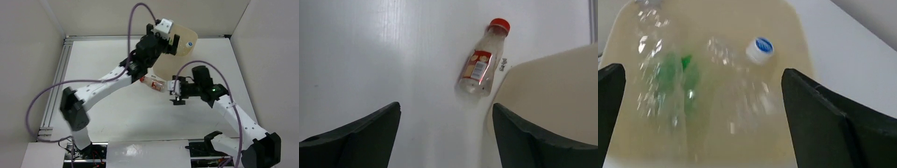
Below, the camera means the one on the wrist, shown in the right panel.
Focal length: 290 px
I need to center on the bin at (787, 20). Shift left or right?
right
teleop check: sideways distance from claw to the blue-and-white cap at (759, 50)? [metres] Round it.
right by 0.06 metres
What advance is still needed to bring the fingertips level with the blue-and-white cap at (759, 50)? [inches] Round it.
6 inches
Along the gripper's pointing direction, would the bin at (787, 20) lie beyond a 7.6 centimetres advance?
yes
